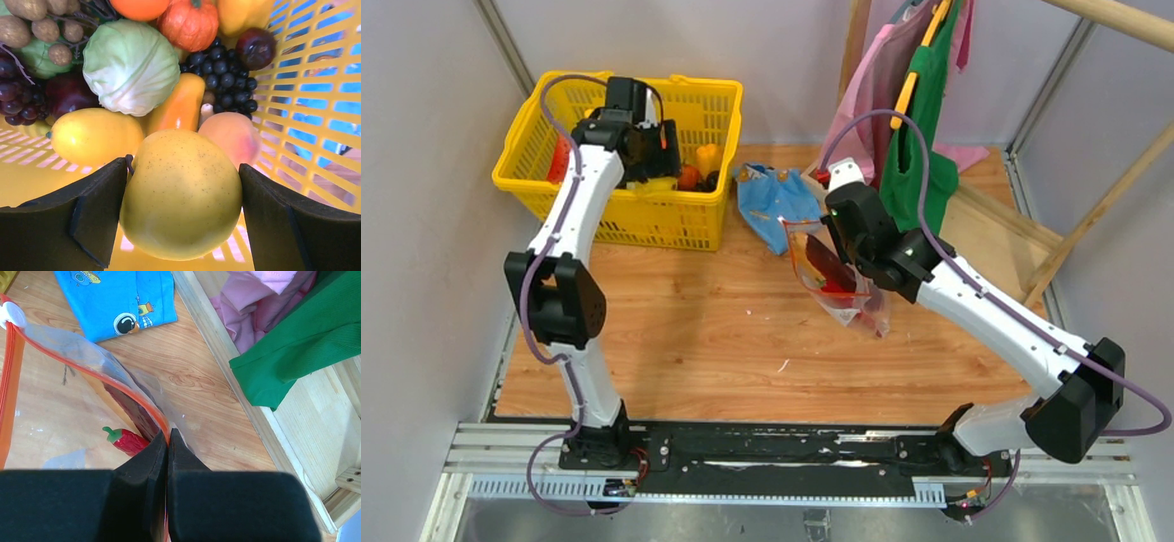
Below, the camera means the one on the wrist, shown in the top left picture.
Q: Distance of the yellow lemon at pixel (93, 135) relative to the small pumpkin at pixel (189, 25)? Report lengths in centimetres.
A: 15.8
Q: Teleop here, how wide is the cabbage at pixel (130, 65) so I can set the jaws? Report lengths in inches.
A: 3.7
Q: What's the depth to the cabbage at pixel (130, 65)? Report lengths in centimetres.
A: 20.0
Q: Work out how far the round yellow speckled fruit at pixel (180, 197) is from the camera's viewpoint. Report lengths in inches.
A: 4.3
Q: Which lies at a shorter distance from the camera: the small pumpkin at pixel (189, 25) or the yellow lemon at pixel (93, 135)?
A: yellow lemon
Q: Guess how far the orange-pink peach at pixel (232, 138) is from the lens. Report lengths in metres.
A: 0.237
